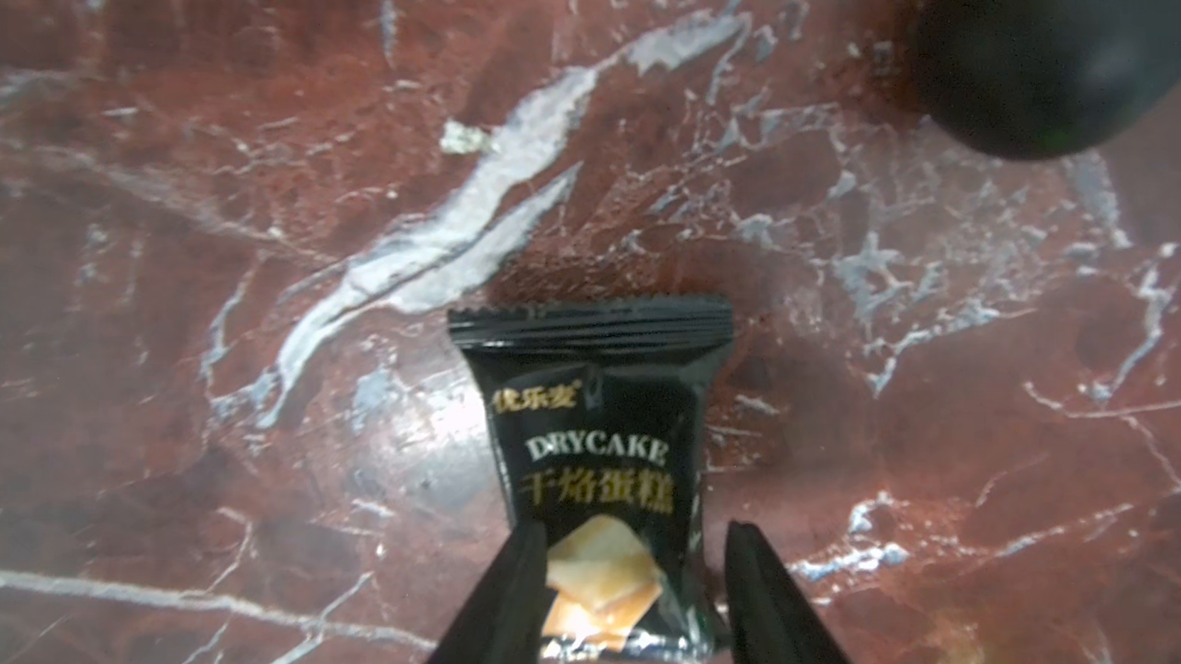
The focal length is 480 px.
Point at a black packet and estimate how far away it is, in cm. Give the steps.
Location: (595, 377)
Edge pixels: (589, 303), (611, 657)
Span in pixels = sqrt((611 - 589)**2 + (657 - 303)**2) = 355 px
Real span ~ 6.9 cm
Depth = focal length * real span / span in pixels = 480 * 6.9 / 355 = 9.3 cm
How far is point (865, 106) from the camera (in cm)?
9.0
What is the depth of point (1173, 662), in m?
0.13
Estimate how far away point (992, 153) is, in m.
0.08
